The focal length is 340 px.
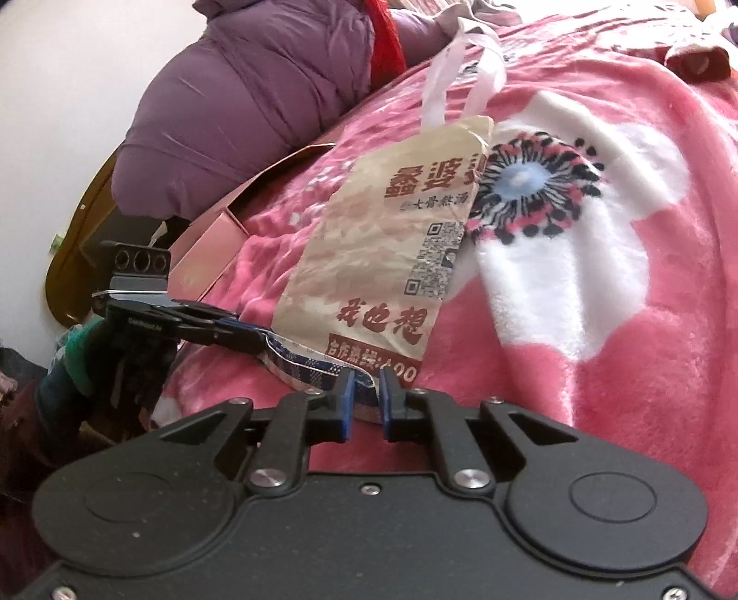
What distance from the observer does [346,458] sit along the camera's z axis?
140 millimetres

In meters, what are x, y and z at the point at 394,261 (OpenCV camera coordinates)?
(0.014, -0.023, 0.207)

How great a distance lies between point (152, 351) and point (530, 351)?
0.985 feet

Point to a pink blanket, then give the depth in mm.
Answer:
(623,369), 88 mm

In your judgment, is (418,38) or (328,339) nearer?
(328,339)

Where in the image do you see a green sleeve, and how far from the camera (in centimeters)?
(79, 351), 25.9 centimeters

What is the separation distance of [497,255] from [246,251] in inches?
13.58

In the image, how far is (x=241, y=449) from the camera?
75 millimetres

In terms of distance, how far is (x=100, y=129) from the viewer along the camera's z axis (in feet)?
4.16

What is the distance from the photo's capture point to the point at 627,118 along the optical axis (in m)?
0.16

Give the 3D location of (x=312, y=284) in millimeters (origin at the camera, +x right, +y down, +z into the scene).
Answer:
(-43, -10, 249)

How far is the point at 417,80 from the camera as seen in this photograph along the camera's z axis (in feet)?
2.08

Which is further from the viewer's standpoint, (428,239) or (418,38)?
(418,38)

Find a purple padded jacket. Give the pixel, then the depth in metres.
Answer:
[240,93], 0.627 metres

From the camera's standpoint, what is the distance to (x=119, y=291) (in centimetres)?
26.6

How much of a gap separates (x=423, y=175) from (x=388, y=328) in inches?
4.64

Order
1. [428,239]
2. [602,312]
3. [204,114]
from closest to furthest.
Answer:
[602,312]
[428,239]
[204,114]

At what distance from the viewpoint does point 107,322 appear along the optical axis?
23.5 cm

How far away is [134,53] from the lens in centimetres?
125.3

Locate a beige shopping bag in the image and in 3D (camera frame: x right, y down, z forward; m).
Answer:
(383, 259), at (0.008, -0.024, 0.213)

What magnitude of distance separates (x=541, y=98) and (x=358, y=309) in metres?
0.23

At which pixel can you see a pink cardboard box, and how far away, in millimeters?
(217, 240), 448 millimeters
